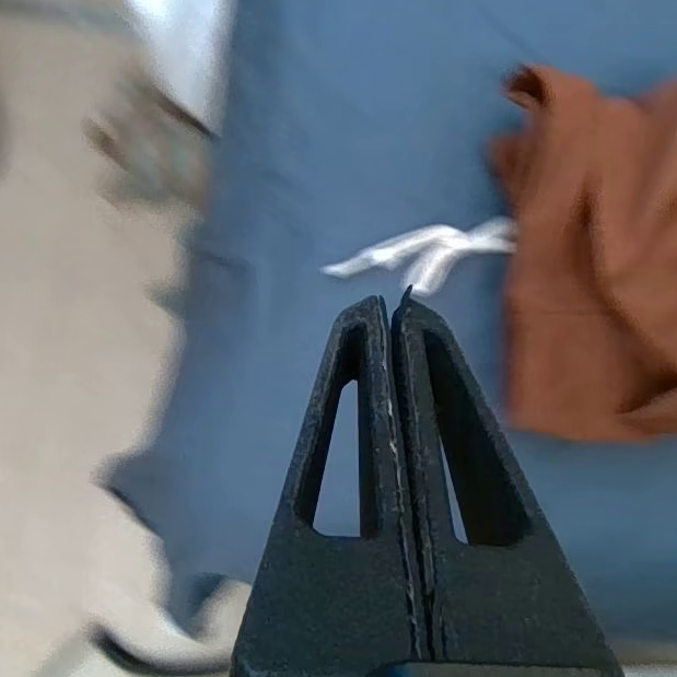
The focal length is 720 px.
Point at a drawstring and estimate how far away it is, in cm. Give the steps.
Location: (439, 244)
Opposite edges: (412, 231), (434, 291)
Size in pixels = √((434 - 412)² + (291 - 231)²) = 64 px
Actual size ≈ 4.9 cm
Distance = focal length · actual size / size in pixels = 720 · 4.9 / 64 = 55.1 cm
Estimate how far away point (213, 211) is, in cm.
59.6
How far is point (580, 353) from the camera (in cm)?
47.3
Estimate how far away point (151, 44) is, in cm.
104.5
